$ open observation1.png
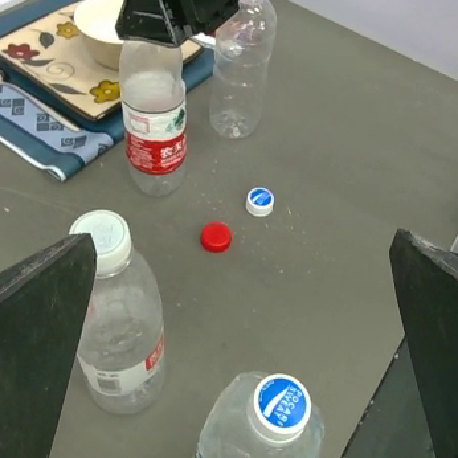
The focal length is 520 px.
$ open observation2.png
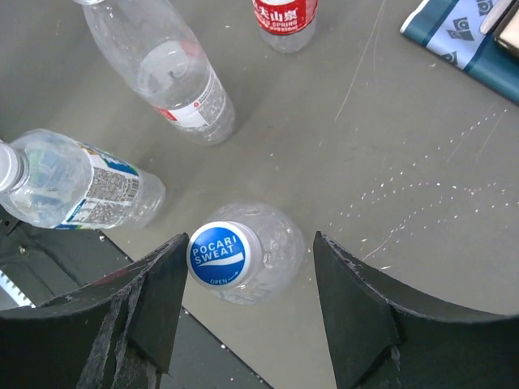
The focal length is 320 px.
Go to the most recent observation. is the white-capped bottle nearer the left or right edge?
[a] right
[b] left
[b]
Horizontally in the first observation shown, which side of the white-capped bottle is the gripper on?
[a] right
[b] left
[a]
